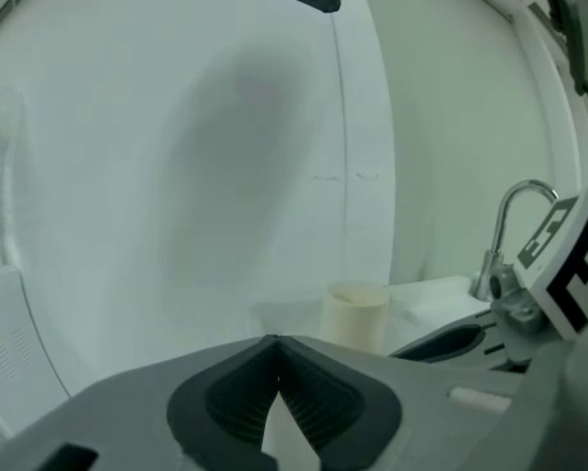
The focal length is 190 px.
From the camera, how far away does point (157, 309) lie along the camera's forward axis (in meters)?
0.30

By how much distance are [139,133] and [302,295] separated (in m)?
0.41

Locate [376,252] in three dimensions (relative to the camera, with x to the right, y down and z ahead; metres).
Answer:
(0.147, 0.029, 0.330)

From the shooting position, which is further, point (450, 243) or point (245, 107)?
point (450, 243)

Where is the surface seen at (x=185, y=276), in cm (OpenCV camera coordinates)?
(-18.7, 7.0, 29.9)

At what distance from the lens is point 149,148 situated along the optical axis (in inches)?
10.33

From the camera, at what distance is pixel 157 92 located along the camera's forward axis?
0.816 ft

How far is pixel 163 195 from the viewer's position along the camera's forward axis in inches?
10.90

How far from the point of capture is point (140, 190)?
27.0 cm

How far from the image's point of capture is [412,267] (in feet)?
1.68

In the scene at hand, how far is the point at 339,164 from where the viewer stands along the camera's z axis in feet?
1.00

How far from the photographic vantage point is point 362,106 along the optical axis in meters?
0.29

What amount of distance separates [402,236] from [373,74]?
0.40m

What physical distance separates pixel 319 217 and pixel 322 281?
109mm

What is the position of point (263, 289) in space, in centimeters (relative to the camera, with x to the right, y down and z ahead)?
(-5.1, 9.1, 31.6)

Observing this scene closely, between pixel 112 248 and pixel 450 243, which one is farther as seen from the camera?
pixel 450 243

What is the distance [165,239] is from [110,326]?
26.8 centimetres

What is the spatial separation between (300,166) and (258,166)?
2.60 inches

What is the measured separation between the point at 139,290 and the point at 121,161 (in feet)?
0.80

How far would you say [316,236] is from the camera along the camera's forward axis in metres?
0.31

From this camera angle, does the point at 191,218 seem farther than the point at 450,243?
No
